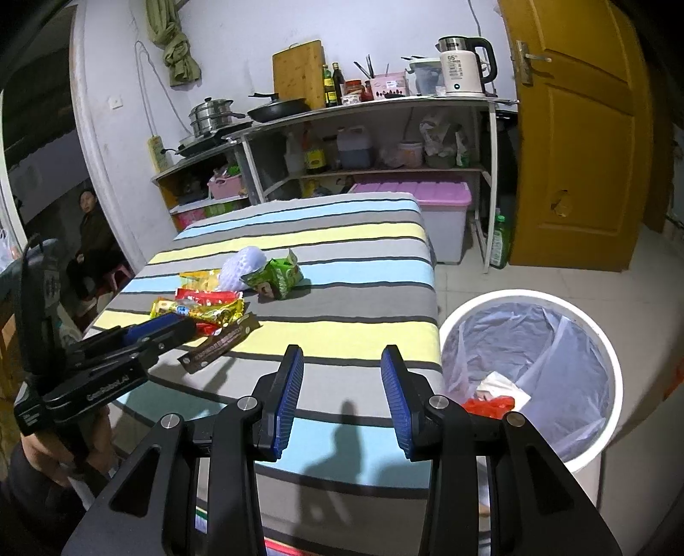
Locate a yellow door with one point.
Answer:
(576, 128)

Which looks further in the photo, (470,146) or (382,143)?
(382,143)

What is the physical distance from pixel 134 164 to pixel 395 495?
1.70 metres

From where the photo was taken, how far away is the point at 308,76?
1010mm

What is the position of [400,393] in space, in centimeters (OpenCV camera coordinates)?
(2.1, 3.7, 8.6)

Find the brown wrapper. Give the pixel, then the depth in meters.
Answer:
(222, 342), 0.244 meters

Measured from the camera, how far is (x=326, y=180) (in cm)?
134.1

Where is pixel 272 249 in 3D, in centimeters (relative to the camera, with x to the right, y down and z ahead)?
(-10.9, -6.2, 41.1)

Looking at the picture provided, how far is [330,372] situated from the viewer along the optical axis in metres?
0.21

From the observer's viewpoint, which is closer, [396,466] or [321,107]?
[396,466]

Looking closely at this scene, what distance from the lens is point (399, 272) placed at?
29.8 cm

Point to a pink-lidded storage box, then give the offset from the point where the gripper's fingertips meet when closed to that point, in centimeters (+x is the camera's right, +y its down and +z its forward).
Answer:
(427, 200), offset (33.4, -37.0, 80.7)

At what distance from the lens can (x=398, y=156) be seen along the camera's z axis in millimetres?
1091

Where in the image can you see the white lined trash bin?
(597, 342)

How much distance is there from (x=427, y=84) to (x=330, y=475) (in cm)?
120.9

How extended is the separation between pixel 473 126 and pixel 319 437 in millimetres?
1358

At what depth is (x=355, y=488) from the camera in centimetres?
13.2

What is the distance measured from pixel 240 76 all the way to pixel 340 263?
160.0cm

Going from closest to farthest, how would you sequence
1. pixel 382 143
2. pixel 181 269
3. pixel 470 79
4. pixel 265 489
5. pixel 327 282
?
pixel 265 489
pixel 327 282
pixel 181 269
pixel 470 79
pixel 382 143

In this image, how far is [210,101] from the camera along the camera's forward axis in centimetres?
99.8

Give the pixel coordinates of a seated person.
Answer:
[91,238]

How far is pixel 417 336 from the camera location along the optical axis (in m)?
0.22
